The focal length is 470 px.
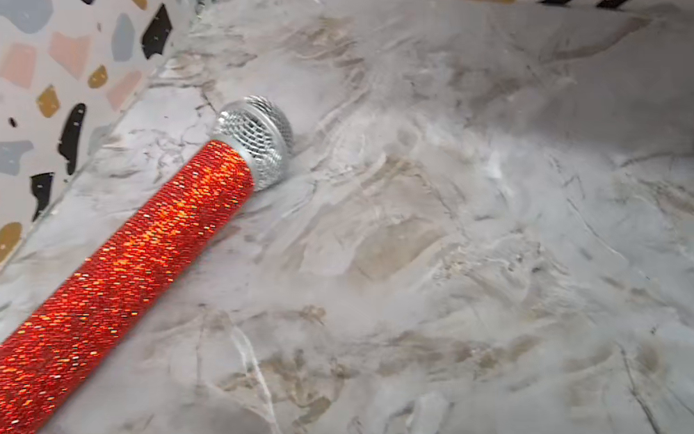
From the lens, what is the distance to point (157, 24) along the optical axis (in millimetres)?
471

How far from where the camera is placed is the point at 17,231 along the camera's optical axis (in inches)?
12.72

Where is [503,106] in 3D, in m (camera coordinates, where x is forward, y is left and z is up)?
(0.363, -0.098, 0.066)

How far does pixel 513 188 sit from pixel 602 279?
6.8 centimetres

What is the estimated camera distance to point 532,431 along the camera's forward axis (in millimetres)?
211

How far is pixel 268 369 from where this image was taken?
8.43 inches

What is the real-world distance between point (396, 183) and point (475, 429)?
14.4 cm

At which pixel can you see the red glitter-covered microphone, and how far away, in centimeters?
(103,293), 19.8 centimeters

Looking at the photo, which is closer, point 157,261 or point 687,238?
point 157,261

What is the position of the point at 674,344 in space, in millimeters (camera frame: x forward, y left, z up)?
(247, -141, -56)

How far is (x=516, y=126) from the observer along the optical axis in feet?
1.145

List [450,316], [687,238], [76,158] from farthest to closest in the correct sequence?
1. [76,158]
2. [687,238]
3. [450,316]

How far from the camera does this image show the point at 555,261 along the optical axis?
27.4 centimetres

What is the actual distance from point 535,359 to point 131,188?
0.800 feet

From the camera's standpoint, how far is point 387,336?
9.19 inches

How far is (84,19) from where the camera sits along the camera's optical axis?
372 mm

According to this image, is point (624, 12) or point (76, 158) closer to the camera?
point (76, 158)

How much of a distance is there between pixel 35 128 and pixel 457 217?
0.314 metres
